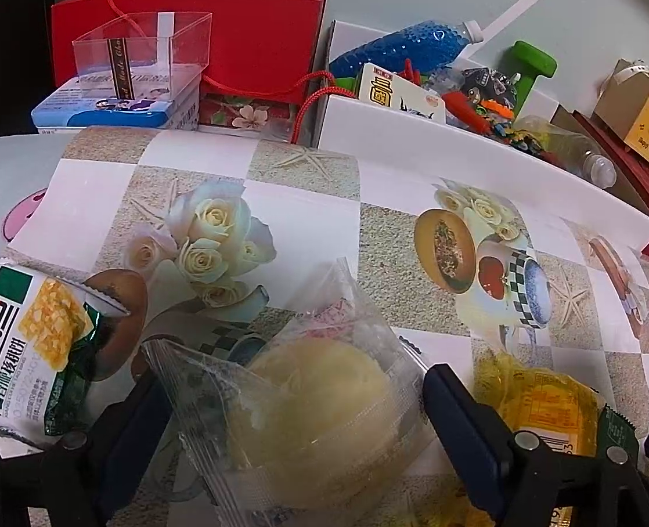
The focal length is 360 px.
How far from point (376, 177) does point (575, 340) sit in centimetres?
16.4

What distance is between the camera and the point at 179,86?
10.43 inches

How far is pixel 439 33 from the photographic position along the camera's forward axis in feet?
1.221

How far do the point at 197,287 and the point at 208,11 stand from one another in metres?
0.285

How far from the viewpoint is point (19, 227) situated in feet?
0.483

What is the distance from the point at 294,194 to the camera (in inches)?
7.28

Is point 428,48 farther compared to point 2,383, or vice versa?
point 428,48

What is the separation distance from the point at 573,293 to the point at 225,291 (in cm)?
22.1

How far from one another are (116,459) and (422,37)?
49.3 cm

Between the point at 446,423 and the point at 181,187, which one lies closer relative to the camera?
the point at 446,423

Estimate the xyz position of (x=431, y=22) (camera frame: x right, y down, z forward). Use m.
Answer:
(0.147, -0.317, 0.379)

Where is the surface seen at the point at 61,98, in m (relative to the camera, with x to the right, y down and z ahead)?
(-0.235, -0.154, 0.235)

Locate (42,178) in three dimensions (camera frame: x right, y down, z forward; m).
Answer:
(-0.183, -0.058, 0.175)

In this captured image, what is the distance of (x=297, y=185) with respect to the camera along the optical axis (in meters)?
0.189

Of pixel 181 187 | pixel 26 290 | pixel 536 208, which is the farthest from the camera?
pixel 536 208

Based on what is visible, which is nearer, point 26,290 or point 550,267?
point 26,290

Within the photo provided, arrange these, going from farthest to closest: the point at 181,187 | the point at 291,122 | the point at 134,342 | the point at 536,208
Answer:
the point at 291,122, the point at 536,208, the point at 181,187, the point at 134,342

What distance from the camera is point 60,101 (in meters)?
0.232

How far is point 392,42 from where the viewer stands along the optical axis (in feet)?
1.305

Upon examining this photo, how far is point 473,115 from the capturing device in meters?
0.367

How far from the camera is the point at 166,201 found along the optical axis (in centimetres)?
16.7

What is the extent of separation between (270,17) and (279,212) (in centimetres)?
22.9

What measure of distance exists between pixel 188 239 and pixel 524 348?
184 millimetres
